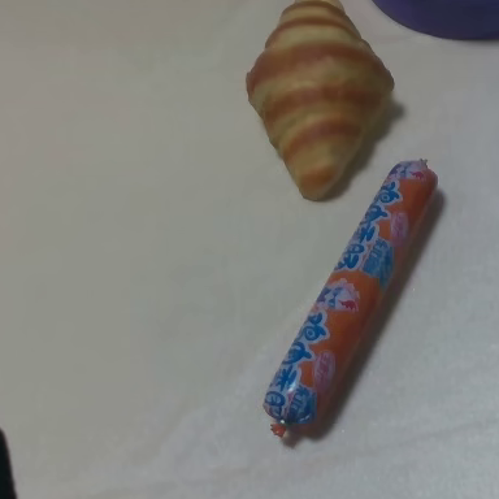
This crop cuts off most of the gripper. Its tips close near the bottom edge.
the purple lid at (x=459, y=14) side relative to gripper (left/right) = right
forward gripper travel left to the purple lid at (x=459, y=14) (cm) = 42.0
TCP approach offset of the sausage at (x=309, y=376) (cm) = 21.4
